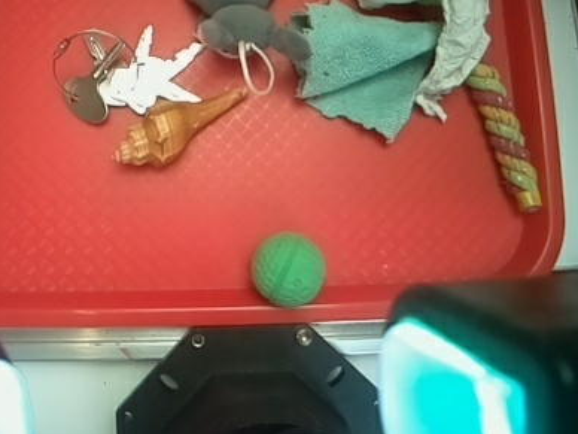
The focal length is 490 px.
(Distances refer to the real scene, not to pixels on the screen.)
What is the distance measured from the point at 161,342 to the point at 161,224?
69 millimetres

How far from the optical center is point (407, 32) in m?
0.285

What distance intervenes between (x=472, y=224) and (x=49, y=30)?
28.3 cm

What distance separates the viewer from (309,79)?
0.274m

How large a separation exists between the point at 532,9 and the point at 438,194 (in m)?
0.129

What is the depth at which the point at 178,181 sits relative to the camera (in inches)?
11.13

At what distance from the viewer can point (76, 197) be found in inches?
10.70

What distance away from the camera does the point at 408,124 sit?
1.014ft

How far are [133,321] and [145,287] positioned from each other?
22mm

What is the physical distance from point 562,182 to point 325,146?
0.470 feet

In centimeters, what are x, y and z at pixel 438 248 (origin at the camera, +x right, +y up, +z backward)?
(9.0, -1.9, -31.1)

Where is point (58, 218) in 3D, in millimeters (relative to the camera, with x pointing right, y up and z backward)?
(-132, -2, -270)

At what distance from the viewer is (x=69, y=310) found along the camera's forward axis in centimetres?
25.8

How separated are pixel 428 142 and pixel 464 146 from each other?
23mm

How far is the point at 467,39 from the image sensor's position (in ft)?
0.918

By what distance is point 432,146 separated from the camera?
312 millimetres

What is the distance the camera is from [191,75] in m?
0.284

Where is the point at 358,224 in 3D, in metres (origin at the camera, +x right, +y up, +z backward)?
(0.041, -0.004, -0.302)
